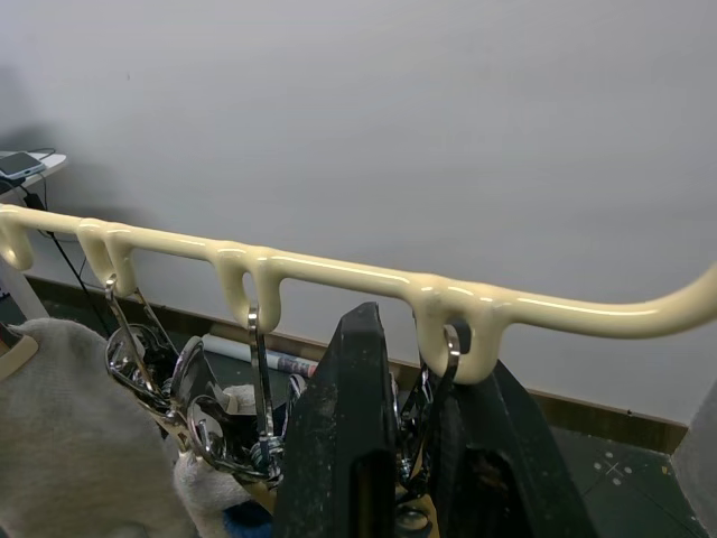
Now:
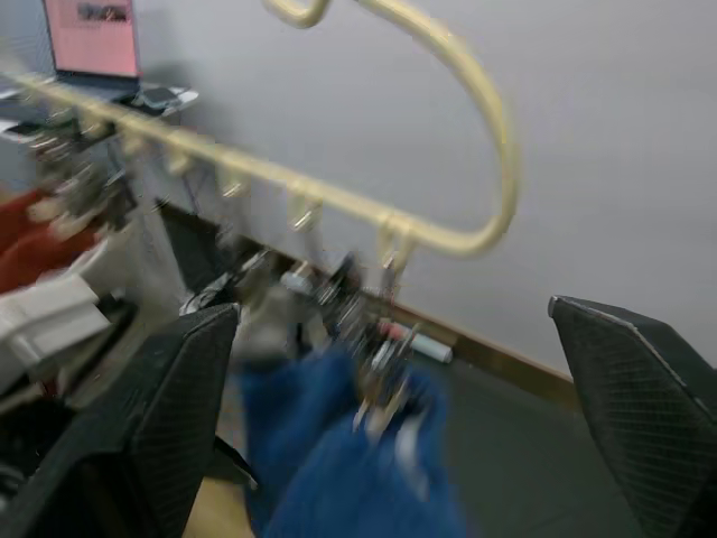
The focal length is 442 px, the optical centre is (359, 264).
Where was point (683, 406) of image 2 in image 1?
on the gripper
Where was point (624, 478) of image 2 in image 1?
on the gripper
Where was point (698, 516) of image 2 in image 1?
on the gripper
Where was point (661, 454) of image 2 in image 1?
on the gripper
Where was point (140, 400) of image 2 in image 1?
on the gripper
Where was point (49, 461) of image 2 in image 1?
on the gripper
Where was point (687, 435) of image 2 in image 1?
on the gripper
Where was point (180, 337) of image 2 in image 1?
on the gripper
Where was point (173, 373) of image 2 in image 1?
on the gripper
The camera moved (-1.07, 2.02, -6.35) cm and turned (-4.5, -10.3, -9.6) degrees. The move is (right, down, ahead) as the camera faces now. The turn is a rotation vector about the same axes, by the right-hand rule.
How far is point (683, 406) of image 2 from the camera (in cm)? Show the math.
Same point in image 1: it moves with the camera, so can't triangulate
Depth ≈ 6.4 cm
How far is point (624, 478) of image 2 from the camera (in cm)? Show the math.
Same point in image 1: it moves with the camera, so can't triangulate
Depth ≈ 7.7 cm
